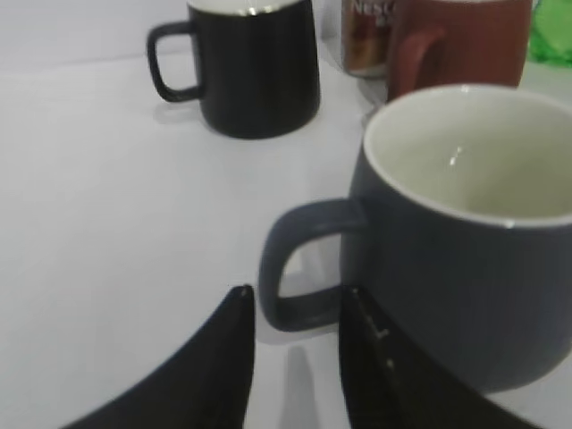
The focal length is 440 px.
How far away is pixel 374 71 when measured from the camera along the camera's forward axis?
0.366 m

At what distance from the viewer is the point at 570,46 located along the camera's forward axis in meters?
0.353

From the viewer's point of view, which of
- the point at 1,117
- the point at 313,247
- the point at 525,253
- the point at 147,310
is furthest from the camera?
the point at 1,117

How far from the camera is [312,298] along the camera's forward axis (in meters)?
0.173

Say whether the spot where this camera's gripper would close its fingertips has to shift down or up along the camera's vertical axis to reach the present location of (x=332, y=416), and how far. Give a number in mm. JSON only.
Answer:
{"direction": "down", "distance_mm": 43}

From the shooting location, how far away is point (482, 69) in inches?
10.64

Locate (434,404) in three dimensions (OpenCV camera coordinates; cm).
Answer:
(2.2, 3.1, 6.7)

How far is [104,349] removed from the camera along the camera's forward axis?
7.17 inches

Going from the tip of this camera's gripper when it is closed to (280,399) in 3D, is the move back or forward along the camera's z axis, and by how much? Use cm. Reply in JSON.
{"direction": "forward", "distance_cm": 3.9}

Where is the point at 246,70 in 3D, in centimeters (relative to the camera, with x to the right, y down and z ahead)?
(-2.5, -8.2, 27.8)

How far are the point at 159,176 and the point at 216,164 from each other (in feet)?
0.120

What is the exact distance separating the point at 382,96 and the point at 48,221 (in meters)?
0.249

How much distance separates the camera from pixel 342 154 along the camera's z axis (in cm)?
28.4

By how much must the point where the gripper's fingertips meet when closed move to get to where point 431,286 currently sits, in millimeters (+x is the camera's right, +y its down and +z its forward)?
(40, -6, 9)

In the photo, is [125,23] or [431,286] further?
[125,23]

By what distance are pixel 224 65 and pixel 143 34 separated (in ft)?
0.671

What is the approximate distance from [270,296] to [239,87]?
0.171 metres

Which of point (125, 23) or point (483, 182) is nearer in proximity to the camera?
point (483, 182)

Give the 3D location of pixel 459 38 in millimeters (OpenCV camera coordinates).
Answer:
(103, -95, 262)

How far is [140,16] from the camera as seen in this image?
16.86 inches

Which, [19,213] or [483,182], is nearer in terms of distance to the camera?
[483,182]

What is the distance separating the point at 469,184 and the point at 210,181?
0.152m

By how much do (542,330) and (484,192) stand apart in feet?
0.198

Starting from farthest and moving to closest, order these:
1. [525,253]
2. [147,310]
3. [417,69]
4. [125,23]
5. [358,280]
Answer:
1. [125,23]
2. [417,69]
3. [147,310]
4. [358,280]
5. [525,253]

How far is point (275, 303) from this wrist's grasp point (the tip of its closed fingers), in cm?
3.7

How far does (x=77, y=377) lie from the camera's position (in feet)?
0.567

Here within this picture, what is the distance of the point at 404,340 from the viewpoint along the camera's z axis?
0.088 metres
